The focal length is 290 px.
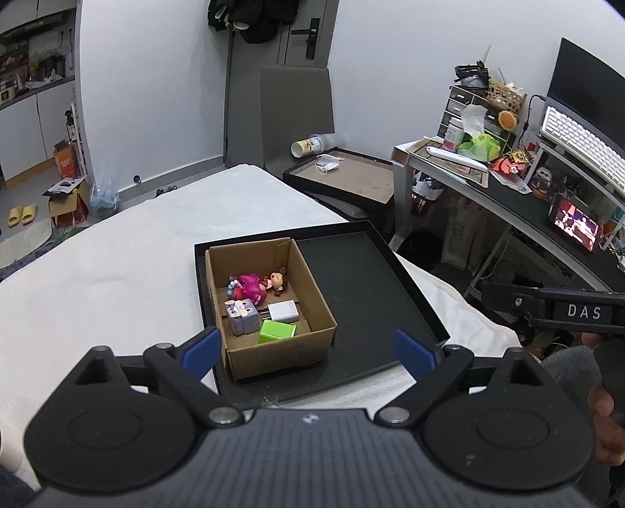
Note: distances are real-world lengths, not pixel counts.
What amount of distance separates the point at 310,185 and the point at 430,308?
0.527 m

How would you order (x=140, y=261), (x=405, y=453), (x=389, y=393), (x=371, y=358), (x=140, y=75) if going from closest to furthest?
1. (x=405, y=453)
2. (x=389, y=393)
3. (x=371, y=358)
4. (x=140, y=261)
5. (x=140, y=75)

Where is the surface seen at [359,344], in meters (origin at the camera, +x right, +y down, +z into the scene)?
(0.089, 0.144, 0.482)

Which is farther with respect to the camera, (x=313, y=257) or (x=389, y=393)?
(x=313, y=257)

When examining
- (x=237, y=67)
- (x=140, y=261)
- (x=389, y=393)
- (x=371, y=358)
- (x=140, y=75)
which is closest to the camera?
(x=389, y=393)

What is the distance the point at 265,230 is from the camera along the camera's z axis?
68.2cm

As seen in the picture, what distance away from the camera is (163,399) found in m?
0.060

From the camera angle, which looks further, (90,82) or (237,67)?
(237,67)

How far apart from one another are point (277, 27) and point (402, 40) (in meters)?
0.676

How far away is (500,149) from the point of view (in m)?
0.671

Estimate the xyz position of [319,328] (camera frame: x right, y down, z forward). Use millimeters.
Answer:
(17, 105, 442)

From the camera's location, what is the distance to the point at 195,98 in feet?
4.786

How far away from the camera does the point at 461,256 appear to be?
880 mm

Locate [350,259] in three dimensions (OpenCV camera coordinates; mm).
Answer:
(93, -3, 636)

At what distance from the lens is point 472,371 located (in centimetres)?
7.9

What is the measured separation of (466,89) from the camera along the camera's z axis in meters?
0.666

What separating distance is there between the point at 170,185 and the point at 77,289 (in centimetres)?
133.8

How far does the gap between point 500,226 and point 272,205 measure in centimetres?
71.5

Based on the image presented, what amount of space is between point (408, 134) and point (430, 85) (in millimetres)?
222

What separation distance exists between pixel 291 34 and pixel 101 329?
55.70 inches

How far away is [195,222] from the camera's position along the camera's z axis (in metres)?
0.673

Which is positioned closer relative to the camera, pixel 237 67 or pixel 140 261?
pixel 140 261

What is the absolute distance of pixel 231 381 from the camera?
39.9cm
